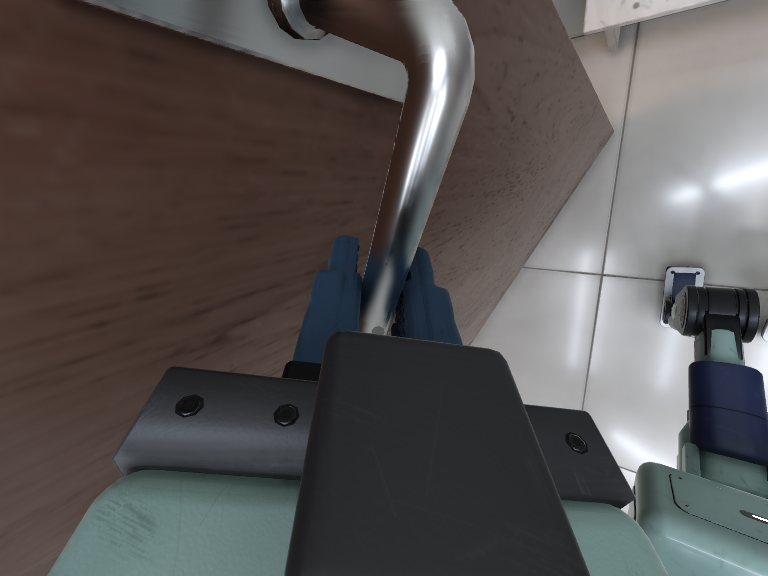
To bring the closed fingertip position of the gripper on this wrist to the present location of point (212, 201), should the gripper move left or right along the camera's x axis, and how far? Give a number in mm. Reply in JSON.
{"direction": "left", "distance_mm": 57}

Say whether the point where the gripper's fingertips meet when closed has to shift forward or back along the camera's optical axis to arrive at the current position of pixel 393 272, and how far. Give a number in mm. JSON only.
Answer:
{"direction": "back", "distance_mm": 47}

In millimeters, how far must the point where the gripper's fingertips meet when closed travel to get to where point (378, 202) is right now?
60

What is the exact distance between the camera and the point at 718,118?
74.9 cm

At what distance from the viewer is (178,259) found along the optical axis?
0.121 m

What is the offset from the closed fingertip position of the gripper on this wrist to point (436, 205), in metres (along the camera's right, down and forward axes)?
(0.045, -0.056, 0.111)

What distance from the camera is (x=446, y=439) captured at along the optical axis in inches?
1.71

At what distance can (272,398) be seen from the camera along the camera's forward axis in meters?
0.068

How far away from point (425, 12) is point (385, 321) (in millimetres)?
99

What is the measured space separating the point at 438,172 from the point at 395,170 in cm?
1.2

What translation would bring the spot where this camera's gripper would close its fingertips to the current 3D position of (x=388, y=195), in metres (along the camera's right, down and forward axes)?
(0.004, -0.017, -0.061)

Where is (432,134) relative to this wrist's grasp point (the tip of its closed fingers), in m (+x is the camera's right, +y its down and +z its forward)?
(0.015, -0.028, -0.076)

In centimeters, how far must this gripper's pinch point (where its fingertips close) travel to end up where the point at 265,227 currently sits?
5.2

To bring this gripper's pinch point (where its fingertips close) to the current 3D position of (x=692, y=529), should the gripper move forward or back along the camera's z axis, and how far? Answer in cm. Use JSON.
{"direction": "forward", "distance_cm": 10.1}

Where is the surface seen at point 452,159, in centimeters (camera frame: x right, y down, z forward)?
(4.9, -9.2, 24.3)

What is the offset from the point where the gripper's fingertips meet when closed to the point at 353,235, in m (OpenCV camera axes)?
(-0.015, -0.021, 0.043)

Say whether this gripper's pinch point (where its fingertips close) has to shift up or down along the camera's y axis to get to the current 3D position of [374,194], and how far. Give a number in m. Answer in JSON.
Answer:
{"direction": "up", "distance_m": 0.043}

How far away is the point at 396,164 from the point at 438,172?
0.037 ft

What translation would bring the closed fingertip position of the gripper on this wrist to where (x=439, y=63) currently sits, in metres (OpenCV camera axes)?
(0.015, -0.039, -0.084)

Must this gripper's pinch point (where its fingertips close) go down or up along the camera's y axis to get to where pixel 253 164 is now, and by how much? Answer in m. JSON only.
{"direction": "up", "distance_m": 0.035}
